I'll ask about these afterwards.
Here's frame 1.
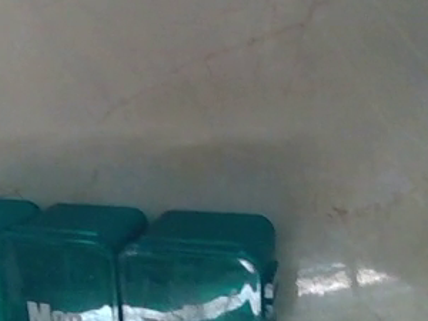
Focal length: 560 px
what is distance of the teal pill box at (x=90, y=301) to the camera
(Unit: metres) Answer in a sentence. It's about 0.115 m away.
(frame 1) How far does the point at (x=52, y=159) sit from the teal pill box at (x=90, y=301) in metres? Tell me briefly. Just about 0.037 m.
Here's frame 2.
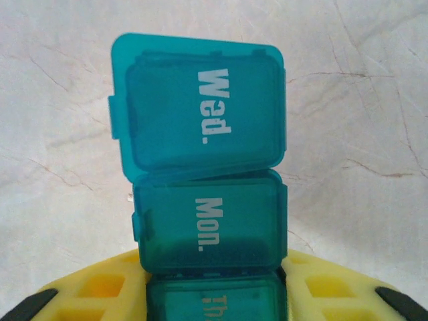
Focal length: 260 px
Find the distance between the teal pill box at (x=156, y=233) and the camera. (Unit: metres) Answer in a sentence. Its depth is about 0.068 m.
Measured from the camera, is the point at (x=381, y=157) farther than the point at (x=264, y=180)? yes
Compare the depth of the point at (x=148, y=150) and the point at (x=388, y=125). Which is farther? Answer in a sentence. The point at (x=388, y=125) is farther.
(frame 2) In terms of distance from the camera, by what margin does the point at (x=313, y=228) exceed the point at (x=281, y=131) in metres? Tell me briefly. 0.079 m farther.
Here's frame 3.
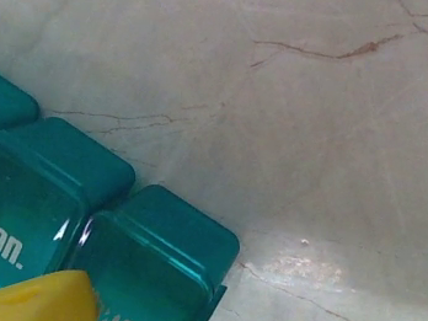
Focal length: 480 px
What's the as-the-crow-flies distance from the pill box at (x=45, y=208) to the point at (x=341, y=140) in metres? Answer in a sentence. My estimate is 0.061 m.
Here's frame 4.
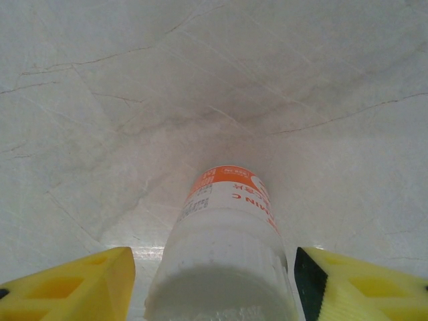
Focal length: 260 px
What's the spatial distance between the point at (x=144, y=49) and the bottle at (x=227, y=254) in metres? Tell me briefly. Looks like 0.108 m.
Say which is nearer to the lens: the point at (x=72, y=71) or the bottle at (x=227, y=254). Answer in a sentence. The bottle at (x=227, y=254) sits closer.
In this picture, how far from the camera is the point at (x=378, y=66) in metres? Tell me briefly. 0.123 m or so.
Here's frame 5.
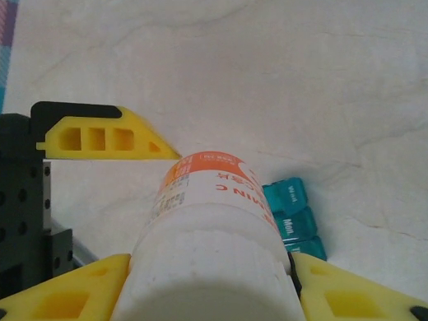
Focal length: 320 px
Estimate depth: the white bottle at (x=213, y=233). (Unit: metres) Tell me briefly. 0.074 m, roughly.
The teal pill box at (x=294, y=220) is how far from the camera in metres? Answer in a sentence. The camera is 0.302 m from the teal pill box at (x=294, y=220).
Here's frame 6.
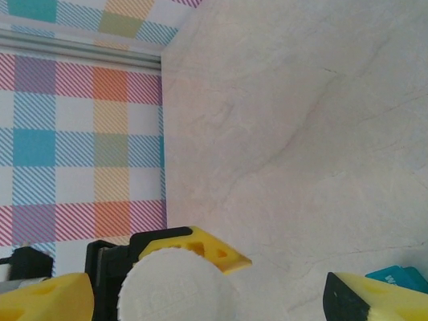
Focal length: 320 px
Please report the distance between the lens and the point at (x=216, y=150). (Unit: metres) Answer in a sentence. It's 0.563 m away.
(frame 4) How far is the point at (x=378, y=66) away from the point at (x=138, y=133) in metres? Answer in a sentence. They're about 0.123 m apart.
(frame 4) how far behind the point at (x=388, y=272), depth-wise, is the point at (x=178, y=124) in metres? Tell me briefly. 0.068 m behind.
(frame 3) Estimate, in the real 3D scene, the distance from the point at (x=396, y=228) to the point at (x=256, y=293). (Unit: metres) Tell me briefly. Around 0.036 m.
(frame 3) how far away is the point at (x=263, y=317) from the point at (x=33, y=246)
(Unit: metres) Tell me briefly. About 0.053 m apart.
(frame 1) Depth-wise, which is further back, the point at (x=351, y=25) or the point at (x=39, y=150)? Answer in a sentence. My answer is the point at (x=39, y=150).
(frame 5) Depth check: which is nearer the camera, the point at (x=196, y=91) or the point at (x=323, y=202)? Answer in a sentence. It looks like the point at (x=323, y=202) is nearer.
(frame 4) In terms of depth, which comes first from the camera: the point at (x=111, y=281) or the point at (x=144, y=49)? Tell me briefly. Going with the point at (x=111, y=281).
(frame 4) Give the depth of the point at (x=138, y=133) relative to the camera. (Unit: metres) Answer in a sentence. It's roughly 0.142 m from the lens.
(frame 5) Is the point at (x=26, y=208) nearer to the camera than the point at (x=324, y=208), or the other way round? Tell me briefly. Looks like the point at (x=26, y=208).
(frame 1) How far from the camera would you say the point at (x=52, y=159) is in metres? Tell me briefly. Depth: 0.133 m.
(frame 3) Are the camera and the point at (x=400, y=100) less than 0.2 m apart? yes
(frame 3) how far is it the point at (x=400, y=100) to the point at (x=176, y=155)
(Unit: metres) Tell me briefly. About 0.051 m, straight-line.
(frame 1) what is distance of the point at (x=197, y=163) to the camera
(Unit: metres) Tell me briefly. Maybe 0.124 m.
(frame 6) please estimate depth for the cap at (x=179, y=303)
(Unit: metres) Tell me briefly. 0.114 m.
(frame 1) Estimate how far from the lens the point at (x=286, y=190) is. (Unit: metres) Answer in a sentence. The depth is 0.121 m.
